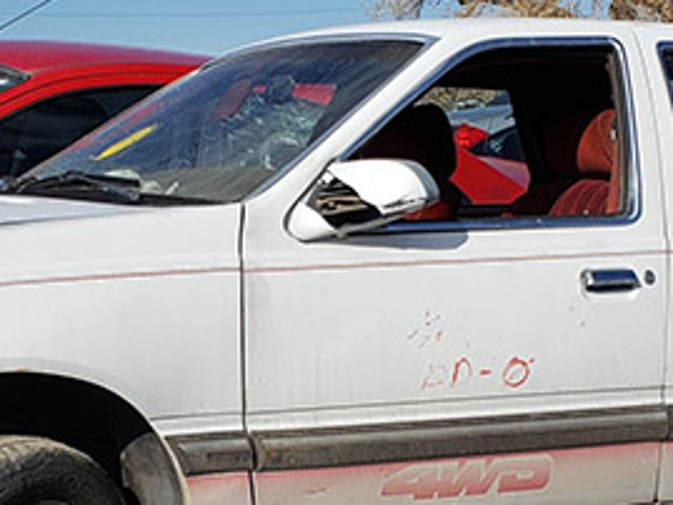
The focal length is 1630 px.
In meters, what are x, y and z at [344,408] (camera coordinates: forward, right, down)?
(3.74, 0.02, 0.36)

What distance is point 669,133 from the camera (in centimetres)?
430

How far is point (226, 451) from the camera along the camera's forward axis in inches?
143

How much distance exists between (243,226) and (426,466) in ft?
2.40

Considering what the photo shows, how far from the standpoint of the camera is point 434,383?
3830 millimetres

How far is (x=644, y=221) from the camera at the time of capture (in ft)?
13.6

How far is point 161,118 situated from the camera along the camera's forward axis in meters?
4.48

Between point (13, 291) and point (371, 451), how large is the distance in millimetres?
925

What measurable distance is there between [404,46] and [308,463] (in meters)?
1.16

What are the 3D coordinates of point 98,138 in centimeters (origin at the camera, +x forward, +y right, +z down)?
(457, -66, -32)

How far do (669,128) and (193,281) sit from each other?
57.0 inches

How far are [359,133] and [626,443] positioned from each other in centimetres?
105

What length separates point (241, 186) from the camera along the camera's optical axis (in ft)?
12.6

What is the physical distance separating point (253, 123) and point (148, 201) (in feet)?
1.39

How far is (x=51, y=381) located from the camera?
11.6 ft

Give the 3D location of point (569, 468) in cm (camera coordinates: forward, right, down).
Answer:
(404, 58, 54)

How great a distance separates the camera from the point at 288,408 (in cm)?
369

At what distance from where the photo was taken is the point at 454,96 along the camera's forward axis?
5.54 m
